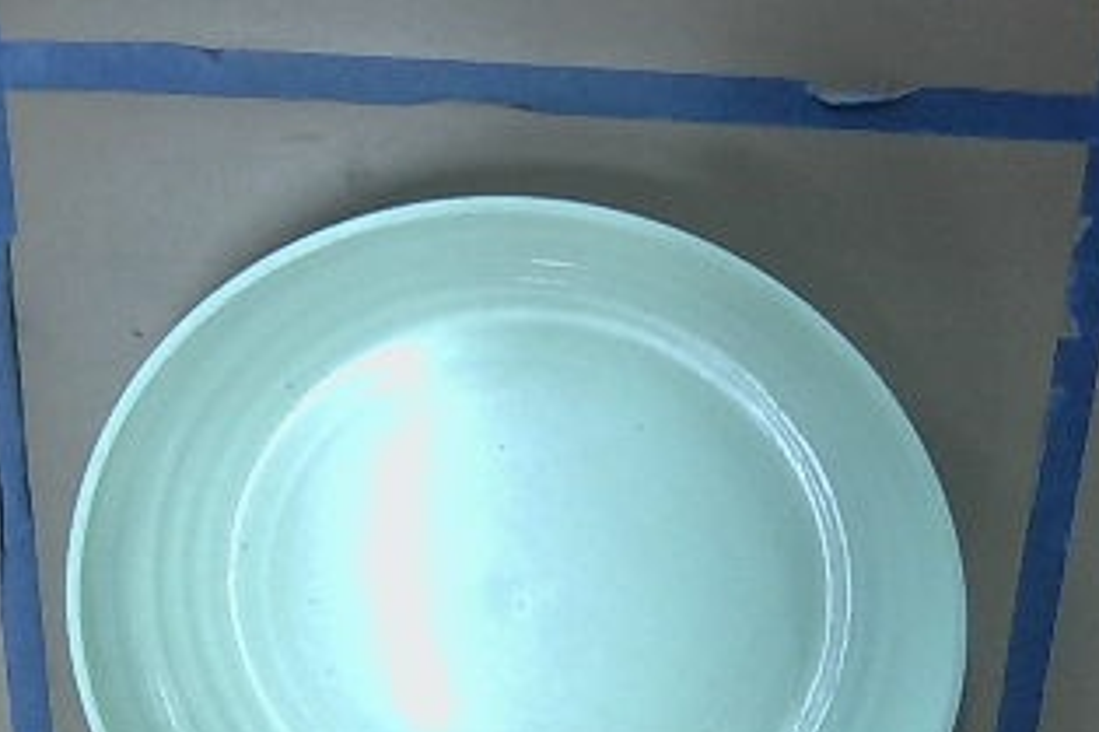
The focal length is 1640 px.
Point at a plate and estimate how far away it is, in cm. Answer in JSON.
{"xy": [516, 579], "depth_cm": 37.2}
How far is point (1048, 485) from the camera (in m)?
0.363
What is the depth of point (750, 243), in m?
0.347
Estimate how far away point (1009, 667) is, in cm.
38.0
